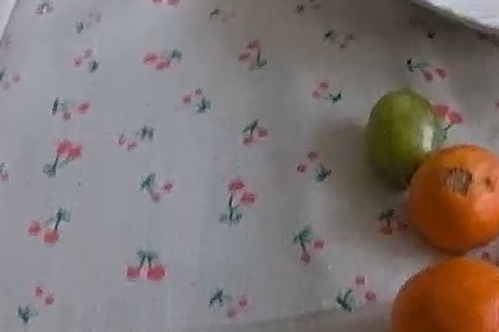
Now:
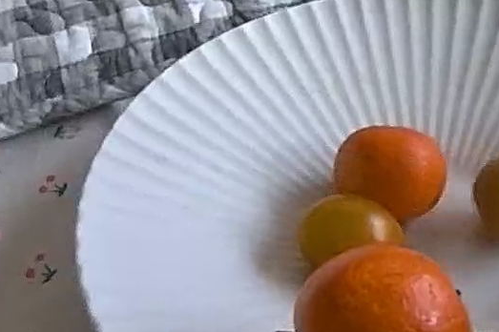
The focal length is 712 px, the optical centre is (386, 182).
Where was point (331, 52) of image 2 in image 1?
out of view
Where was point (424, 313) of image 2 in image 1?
out of view
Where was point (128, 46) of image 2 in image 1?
out of view
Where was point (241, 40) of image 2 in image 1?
out of view
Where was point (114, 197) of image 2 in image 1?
out of view
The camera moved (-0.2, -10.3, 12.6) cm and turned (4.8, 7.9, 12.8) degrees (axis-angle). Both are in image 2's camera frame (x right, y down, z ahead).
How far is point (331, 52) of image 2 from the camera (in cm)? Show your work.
Same point in image 1: out of view, so can't triangulate
Depth by eye ≈ 27.1 cm
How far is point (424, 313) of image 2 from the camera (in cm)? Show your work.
Same point in image 1: out of view, so can't triangulate
Depth by eye ≈ 12.9 cm
